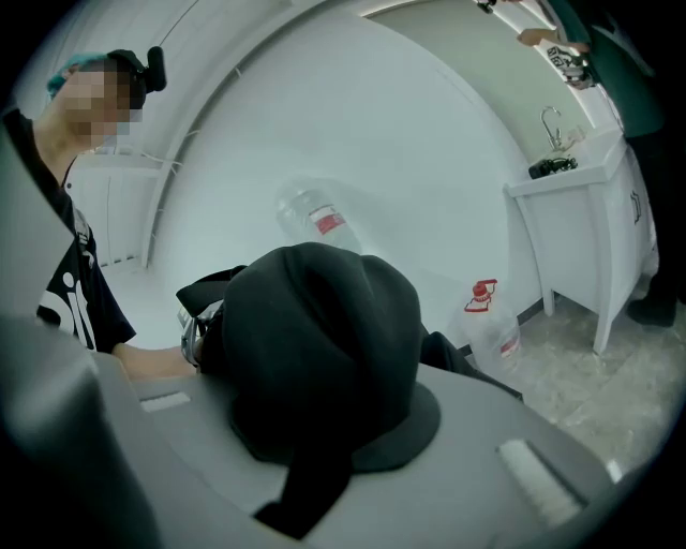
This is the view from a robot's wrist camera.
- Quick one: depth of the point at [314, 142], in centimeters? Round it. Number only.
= 75
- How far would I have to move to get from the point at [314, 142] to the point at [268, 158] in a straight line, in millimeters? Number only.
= 317
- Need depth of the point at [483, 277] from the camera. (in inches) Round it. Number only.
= 28
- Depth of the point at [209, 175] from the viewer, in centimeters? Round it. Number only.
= 99
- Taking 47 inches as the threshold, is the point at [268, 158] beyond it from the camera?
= No.
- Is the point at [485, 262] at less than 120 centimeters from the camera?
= Yes.
